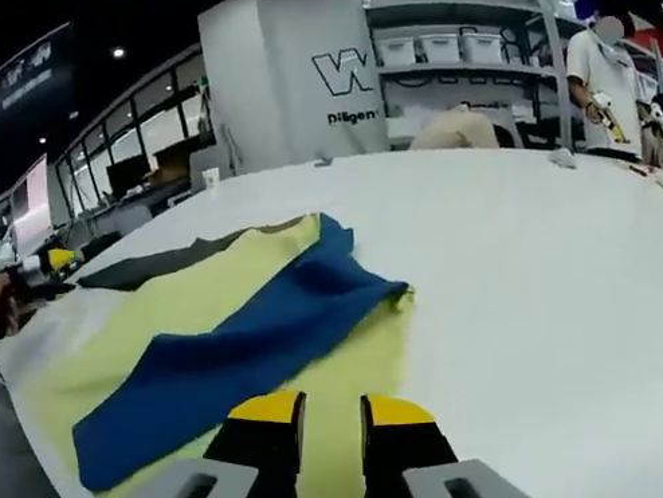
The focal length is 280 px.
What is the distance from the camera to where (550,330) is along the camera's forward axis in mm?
162

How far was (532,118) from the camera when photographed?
1.81 metres

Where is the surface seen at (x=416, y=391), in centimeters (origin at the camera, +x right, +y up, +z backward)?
(5.4, -8.7, -15.3)

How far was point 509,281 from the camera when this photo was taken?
0.23m

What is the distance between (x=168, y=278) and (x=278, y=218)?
23.1 cm

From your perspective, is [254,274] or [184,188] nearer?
[254,274]

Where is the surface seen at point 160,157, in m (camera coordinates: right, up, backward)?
(-2.530, 1.404, -3.511)

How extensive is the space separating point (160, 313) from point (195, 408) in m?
0.17

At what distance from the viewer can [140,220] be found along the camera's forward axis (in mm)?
2017

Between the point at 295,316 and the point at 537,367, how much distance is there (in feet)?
0.61

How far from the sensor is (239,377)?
0.583 feet

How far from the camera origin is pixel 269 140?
8.532 ft

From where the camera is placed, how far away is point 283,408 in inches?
3.44

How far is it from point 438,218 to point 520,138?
199.2 centimetres

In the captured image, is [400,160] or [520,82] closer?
[400,160]

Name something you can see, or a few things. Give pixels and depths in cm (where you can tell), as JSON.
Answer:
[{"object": "standing person", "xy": [601, 77]}, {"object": "blue garment", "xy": [238, 338], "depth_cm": 19.6}, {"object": "white table", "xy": [573, 291]}, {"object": "pale yellow template sheet", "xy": [360, 360], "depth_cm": 18.6}, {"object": "dark grey cloth", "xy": [157, 262], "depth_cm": 42.9}]

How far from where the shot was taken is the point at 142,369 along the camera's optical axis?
18.3cm
